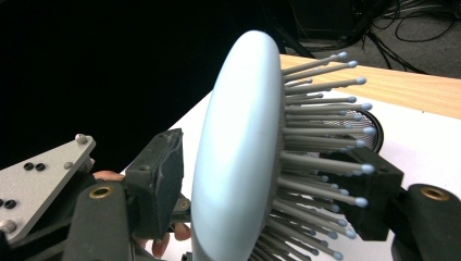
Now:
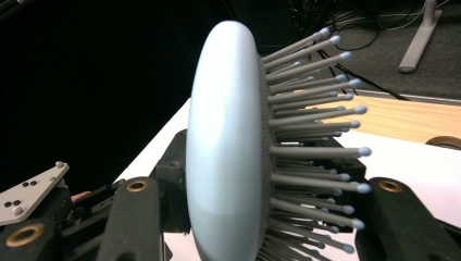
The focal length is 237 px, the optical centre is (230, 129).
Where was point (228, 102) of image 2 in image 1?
moved
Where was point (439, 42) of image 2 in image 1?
out of view
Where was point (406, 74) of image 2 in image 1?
out of view
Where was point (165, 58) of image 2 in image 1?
[209, 29]
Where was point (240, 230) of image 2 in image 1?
moved
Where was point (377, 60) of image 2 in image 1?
[447, 55]
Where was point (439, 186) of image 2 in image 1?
out of view
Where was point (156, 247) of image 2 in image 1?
on the gripper
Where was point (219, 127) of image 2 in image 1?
moved
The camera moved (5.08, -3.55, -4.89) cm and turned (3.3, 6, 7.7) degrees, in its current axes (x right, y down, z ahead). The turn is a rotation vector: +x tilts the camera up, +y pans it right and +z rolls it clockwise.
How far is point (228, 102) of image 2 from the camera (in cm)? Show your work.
Same point in image 1: it moved, so can't triangulate
Depth ~ 5.9 cm
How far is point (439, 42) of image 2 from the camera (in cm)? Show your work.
Same point in image 1: out of view, so can't triangulate
Depth ~ 122.1 cm
